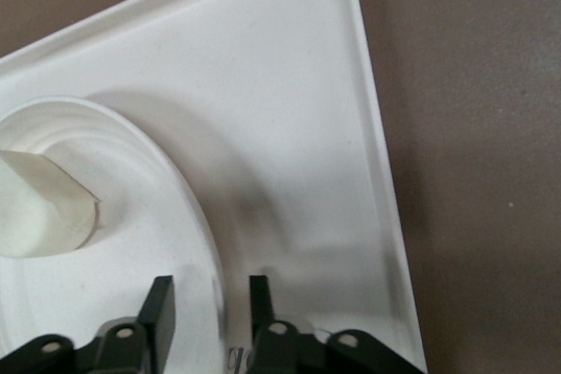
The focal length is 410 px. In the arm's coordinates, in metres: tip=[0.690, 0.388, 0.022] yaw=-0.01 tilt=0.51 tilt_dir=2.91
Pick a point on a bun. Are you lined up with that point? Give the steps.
Bun: pixel (34, 205)
Spot straight below the gripper: (219, 292)
Offset right in the picture: about -0.080 m
Offset up in the picture: about 0.035 m
Picture right, in the arm's axes = (cos(yaw), sin(yaw)) = (cos(-0.01), sin(-0.01)) = (1.000, -0.010)
Picture up, in the arm's axes = (-sin(yaw), cos(yaw)) = (0.010, 1.000)
Move = offset right * picture right + offset up * picture up = -0.080 * (1.000, -0.010) + 0.035 * (0.010, 1.000) = (-0.080, 0.036) m
New position = tip + move = (0.690, 0.388) + (-0.080, 0.036) = (0.610, 0.424) m
Length of the move = sqrt((-0.080)^2 + 0.036^2) = 0.088 m
Lined up (within 0.02 m)? 0.088 >= 0.02, so no
